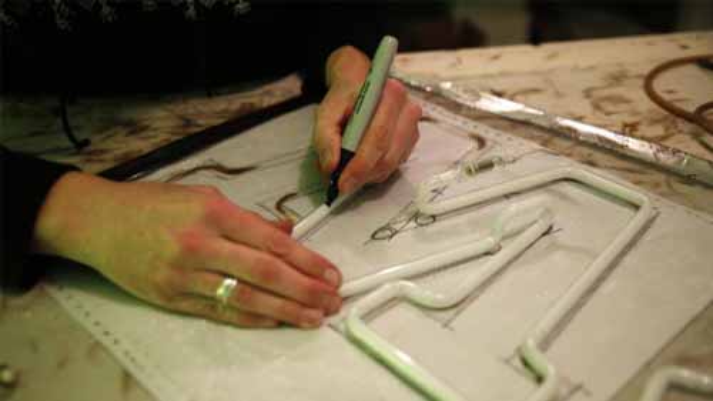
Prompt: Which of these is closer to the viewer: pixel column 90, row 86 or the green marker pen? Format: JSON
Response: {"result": "green marker pen"}

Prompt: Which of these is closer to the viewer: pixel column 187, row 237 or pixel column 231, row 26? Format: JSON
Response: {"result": "pixel column 187, row 237"}

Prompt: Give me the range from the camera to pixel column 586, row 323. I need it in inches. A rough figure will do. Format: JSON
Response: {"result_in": 17}

